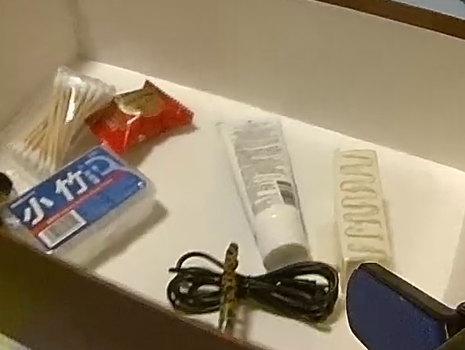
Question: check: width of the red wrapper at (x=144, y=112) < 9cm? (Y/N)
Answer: Y

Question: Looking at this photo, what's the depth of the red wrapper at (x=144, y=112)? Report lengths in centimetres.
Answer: 43.4cm

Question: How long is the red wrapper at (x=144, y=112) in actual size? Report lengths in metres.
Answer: 0.064m

